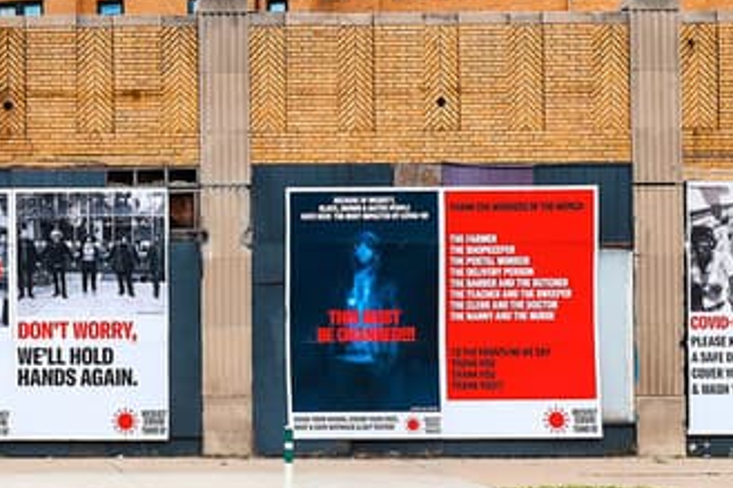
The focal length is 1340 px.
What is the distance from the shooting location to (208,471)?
61.7 feet

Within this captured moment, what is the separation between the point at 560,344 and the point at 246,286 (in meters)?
4.78

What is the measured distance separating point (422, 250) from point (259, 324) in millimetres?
2688

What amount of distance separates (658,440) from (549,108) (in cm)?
523

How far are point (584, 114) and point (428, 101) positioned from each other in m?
2.37

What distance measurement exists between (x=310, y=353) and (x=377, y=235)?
6.68ft

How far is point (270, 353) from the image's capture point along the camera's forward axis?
2015 centimetres

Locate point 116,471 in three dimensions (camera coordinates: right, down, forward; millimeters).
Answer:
(-3476, 3165, 18619)

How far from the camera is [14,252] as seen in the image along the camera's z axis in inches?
773

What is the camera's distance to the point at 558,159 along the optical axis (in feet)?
67.9

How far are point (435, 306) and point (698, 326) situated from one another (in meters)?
3.97

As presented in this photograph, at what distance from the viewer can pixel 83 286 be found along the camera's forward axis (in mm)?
19806

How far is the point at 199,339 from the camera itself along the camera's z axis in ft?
65.6

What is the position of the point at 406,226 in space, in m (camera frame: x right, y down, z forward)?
(0.59, -0.28, 20.46)

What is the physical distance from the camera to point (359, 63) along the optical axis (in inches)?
801

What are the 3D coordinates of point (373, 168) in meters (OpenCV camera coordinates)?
(0.09, -1.15, 20.38)

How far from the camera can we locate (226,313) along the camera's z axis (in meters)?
20.0

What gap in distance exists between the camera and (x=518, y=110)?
67.6 ft
